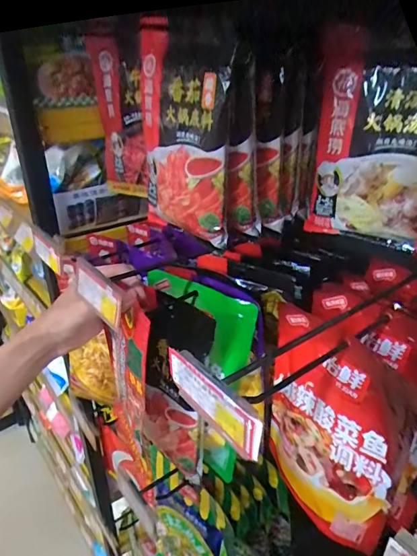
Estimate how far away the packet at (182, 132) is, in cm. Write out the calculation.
Edges: (200, 17), (200, 238)
Actual span ≈ 25.7 cm
Span in pixels = 238 − 17 = 221 px
Focal length ≈ 410 px
Distance from the camera = focal length × actual span / span in pixels = 410 × 25.7 / 221 = 47.7 cm
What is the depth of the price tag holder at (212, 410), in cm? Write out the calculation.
Edges: (168, 353), (261, 445)
Actual span ≈ 9.5 cm
Span in pixels = √((261 − 168)² + (445 − 353)²) = 131 px
Distance from the camera = focal length × actual span / span in pixels = 410 × 9.5 / 131 = 29.7 cm
